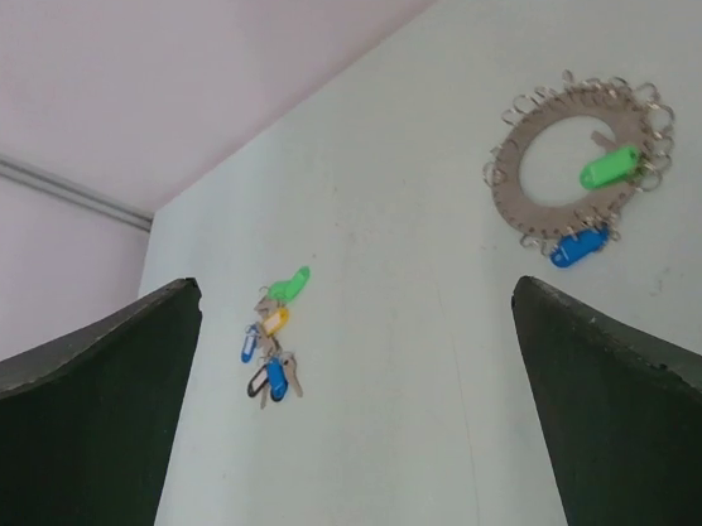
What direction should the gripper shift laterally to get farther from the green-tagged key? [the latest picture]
left
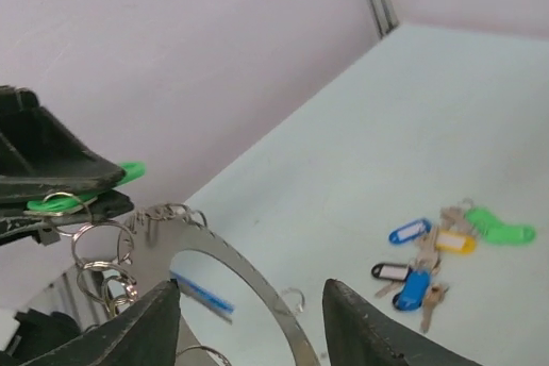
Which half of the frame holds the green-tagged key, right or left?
right
